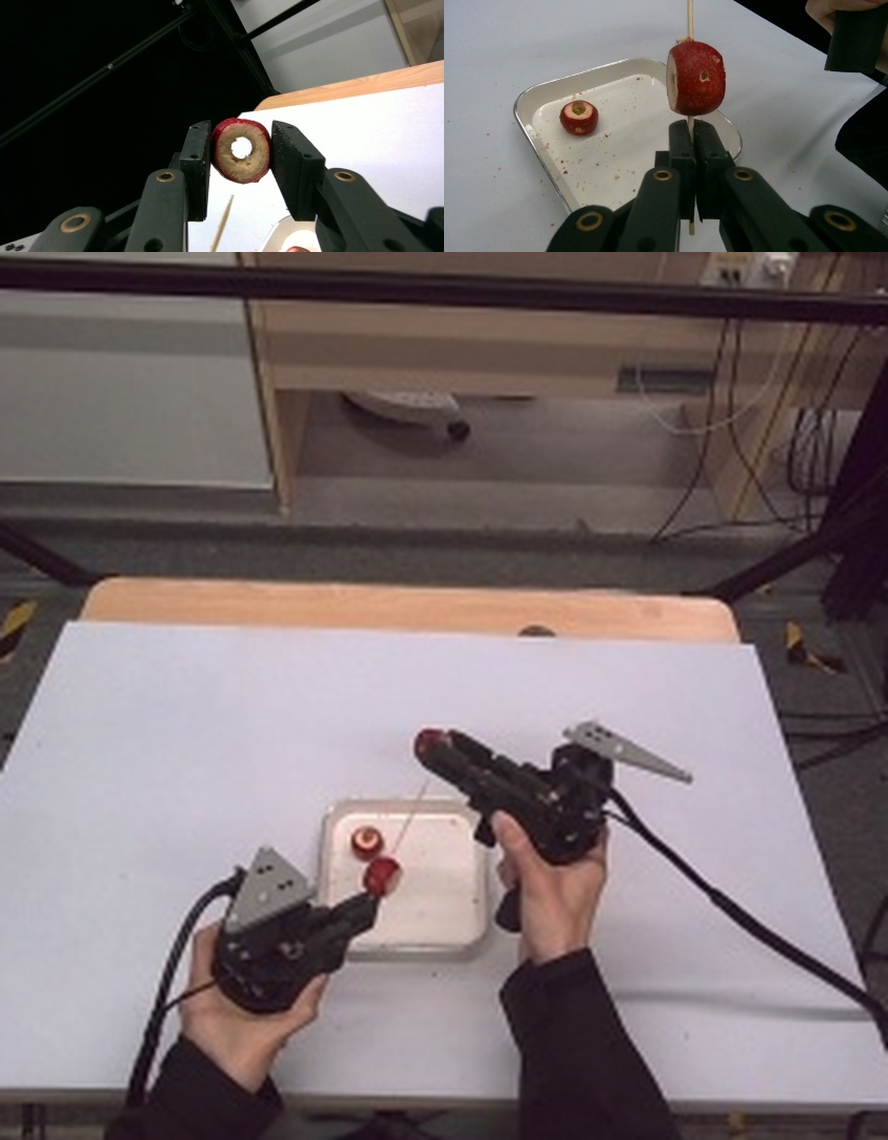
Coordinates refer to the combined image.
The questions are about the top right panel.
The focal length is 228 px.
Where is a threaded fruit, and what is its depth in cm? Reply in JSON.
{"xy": [696, 77], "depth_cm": 7.4}
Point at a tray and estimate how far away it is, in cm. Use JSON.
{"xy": [527, 99], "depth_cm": 18.5}
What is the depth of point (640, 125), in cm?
20.7
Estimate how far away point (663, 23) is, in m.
0.36
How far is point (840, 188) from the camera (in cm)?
20.9
